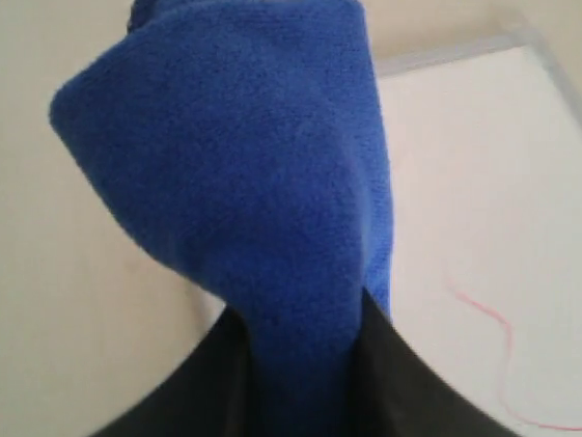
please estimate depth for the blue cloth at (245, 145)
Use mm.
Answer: 89 millimeters.
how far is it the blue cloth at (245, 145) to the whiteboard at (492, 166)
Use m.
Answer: 0.294 meters.
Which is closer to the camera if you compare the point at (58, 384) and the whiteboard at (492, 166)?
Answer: The point at (58, 384).
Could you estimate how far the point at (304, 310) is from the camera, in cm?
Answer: 8.8 centimeters.
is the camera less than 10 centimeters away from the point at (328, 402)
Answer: Yes.
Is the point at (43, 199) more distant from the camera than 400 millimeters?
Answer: No.
